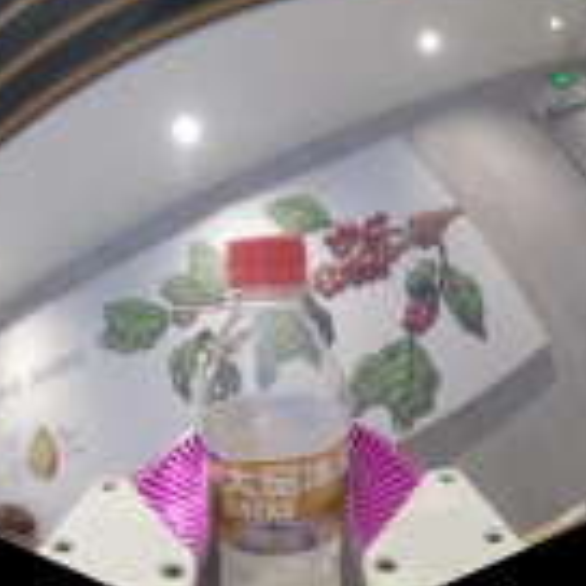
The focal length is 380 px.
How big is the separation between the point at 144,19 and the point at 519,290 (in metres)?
1.993

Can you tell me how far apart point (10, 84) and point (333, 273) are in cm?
173.5

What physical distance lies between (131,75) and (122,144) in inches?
13.34

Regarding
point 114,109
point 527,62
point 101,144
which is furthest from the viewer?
point 527,62

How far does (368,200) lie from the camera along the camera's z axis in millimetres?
1636

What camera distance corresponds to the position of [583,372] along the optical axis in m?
1.219

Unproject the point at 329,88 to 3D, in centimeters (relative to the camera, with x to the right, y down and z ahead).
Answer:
(18.8, -99.4, 164.4)

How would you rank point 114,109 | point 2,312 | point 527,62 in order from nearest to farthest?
point 114,109
point 2,312
point 527,62

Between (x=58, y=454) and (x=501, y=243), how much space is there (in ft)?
7.376

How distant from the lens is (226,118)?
1.565 metres

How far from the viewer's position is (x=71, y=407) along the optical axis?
1.458 meters

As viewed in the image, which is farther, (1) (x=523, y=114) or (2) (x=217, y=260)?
(1) (x=523, y=114)

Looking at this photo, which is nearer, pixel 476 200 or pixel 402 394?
pixel 402 394

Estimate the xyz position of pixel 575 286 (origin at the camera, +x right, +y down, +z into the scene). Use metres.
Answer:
(1.304, -0.014, 1.368)

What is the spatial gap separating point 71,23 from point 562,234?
224.9 centimetres

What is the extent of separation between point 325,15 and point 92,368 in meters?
1.873

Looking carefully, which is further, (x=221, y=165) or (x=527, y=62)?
(x=527, y=62)

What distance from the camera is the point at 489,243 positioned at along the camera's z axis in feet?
4.970

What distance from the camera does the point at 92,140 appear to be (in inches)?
52.47

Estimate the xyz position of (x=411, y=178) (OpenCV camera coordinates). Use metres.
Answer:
(0.559, -0.528, 1.650)

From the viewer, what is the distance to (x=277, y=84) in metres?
1.514

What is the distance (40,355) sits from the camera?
1.582 m

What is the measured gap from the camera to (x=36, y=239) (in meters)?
1.587
